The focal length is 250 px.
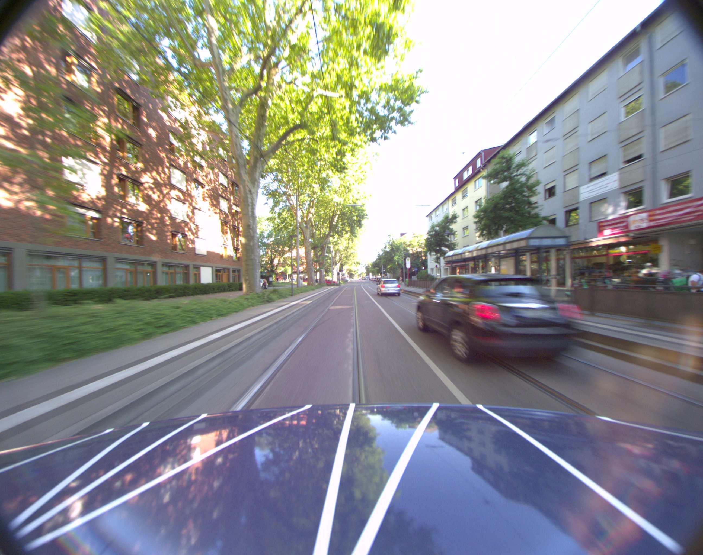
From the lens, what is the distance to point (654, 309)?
602 cm

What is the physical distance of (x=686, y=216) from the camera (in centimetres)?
1107

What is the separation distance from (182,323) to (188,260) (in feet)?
70.3

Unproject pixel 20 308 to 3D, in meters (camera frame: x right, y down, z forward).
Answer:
(-14.40, 1.23, 10.69)

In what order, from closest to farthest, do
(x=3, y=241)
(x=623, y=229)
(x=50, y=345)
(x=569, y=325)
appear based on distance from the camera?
1. (x=569, y=325)
2. (x=50, y=345)
3. (x=3, y=241)
4. (x=623, y=229)

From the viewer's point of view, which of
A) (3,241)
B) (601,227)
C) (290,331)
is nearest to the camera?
(290,331)

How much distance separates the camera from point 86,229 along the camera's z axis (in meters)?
15.2

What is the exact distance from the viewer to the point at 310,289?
26319mm

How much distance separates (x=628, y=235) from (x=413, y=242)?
61.4 metres

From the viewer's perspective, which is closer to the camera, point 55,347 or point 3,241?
point 55,347

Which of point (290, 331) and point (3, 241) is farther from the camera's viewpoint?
point (3, 241)

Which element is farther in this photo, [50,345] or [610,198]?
[610,198]

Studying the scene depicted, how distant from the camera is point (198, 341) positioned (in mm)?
5608

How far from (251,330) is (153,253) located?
19534 mm

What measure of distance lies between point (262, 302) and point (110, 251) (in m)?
12.7

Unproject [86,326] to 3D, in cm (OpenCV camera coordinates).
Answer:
(-524, 91, 486)

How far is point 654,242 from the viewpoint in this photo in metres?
15.7

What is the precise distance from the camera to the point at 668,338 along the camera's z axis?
527 cm

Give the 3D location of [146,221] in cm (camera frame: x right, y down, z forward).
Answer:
(-1635, -466, 1959)

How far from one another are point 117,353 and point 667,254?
2275 cm

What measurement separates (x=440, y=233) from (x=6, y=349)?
36011 millimetres

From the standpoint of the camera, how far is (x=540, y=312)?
3.17m

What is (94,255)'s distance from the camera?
15.6m
